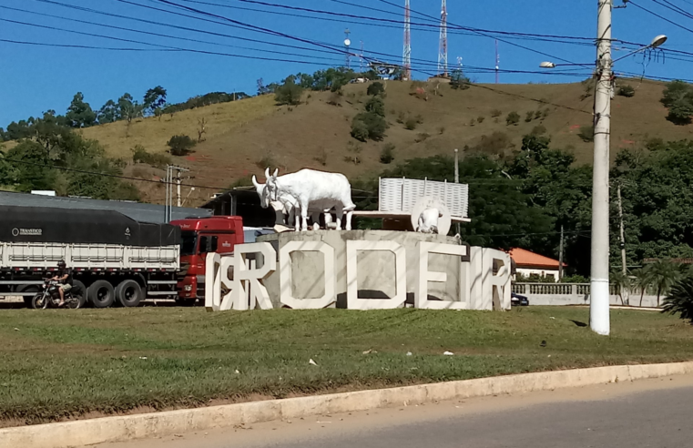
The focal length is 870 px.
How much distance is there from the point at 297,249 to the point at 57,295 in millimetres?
10990

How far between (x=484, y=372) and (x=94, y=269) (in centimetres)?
2165

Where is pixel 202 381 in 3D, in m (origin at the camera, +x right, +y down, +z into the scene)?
(-1.71, 1.87, 10.29)

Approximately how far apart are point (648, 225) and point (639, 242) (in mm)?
1523

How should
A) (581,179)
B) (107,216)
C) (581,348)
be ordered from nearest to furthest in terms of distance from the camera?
1. (581,348)
2. (107,216)
3. (581,179)

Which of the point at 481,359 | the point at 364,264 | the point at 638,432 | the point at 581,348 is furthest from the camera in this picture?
the point at 364,264

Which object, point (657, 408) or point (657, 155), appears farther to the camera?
point (657, 155)

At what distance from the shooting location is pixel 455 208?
2702 cm

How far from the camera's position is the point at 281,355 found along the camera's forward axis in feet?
45.1

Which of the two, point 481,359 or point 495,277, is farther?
point 495,277

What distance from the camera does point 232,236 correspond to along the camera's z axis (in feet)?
114

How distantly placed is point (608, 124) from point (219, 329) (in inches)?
420

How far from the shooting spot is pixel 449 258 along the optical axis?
937 inches

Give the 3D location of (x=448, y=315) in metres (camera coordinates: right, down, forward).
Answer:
(2.46, 2.21, 20.92)

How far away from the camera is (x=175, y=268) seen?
3344 centimetres

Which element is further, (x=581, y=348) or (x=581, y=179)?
(x=581, y=179)

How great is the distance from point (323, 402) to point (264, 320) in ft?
34.7

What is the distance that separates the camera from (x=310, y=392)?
10.5m

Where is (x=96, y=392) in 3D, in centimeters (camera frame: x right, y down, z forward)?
(-266, 179, 920)

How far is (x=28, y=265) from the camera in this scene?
1169 inches

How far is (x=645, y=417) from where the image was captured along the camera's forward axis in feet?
34.0

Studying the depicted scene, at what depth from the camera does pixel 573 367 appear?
1397 cm

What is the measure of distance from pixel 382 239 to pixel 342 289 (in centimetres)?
163
